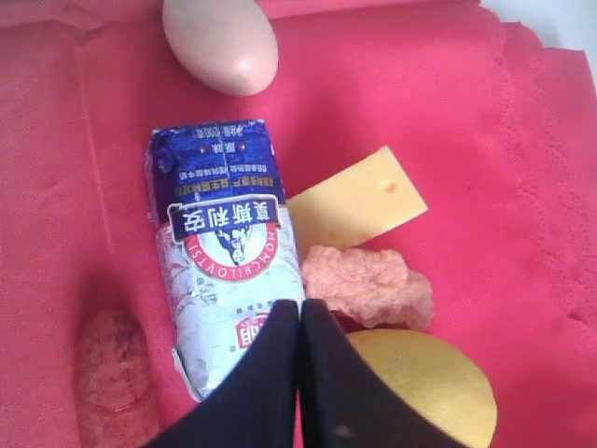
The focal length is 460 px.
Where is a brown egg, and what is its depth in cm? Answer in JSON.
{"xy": [222, 39], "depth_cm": 18.9}
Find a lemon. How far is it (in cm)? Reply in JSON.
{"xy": [432, 375], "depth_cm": 17.1}
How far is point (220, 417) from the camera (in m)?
0.07
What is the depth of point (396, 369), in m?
0.17
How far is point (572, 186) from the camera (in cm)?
26.4
